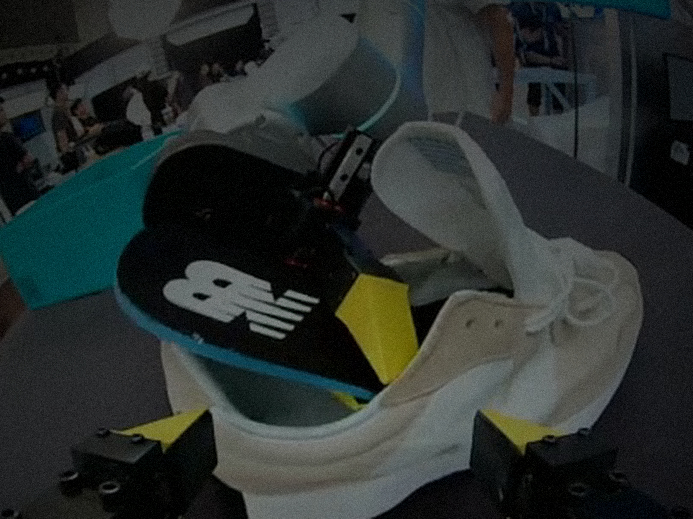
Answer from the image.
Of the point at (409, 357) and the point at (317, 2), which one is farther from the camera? My answer is the point at (317, 2).
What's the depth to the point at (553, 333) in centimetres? 13.6 centimetres, roughly.
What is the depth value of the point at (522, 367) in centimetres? Somewhere near 13.1 centimetres.
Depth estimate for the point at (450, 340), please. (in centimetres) 11.1 centimetres, roughly.
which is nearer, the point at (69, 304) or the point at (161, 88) The point at (69, 304) is in front.
